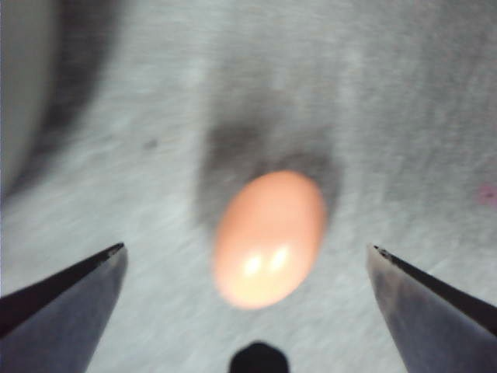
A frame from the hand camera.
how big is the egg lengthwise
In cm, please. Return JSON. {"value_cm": 6}
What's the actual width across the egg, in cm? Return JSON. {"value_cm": 4}
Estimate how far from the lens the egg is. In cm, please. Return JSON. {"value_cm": 14}
